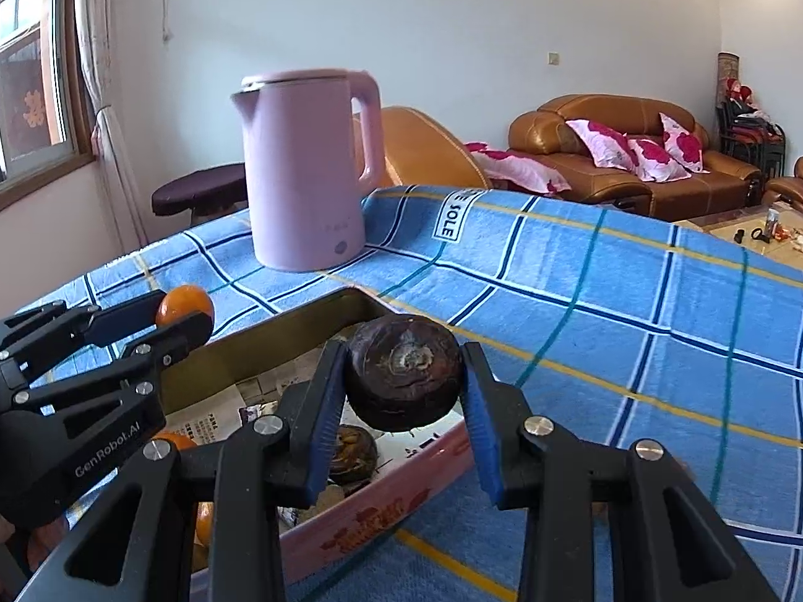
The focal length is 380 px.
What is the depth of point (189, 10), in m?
1.61
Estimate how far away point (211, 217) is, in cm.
165.1
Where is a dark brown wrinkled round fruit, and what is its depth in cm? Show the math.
Pixel: (403, 376)
Opposite edges: (344, 373), (463, 373)
Size in pixels = 463 - 344 = 119 px
Physical size ≈ 3.5 cm
Distance = focal length · physical size / size in pixels = 380 · 3.5 / 119 = 11.2 cm
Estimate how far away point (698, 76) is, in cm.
257.3
